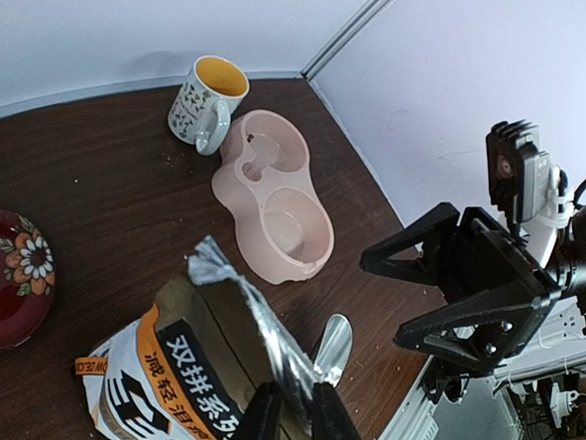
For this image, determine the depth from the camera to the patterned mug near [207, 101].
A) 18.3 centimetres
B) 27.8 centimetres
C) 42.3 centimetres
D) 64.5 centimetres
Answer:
C
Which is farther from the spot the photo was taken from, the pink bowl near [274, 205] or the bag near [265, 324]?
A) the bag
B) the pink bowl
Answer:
B
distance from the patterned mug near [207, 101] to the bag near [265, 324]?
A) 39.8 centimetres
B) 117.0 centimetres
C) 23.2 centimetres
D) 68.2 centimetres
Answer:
A
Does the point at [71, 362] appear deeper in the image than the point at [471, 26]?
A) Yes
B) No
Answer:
B
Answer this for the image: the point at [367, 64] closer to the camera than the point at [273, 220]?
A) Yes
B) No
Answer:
B
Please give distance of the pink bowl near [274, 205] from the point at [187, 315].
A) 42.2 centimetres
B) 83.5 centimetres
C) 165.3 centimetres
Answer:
A
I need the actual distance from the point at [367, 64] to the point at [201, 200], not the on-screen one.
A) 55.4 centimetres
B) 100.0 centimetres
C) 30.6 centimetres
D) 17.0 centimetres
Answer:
A
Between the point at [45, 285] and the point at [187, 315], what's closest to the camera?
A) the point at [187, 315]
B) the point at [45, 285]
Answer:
A
